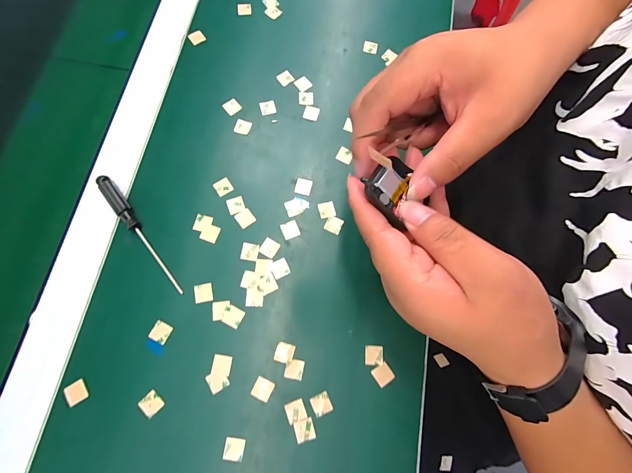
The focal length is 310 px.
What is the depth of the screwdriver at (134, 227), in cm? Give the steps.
Edge pixels: (99, 175), (182, 294)
True size across the view ≈ 13.1 cm
Apparent size = √((182 − 99)² + (294 − 175)²) = 145 px
Depth = focal length × true size / apparent size = 310 × 13.1 / 145 = 28.0 cm
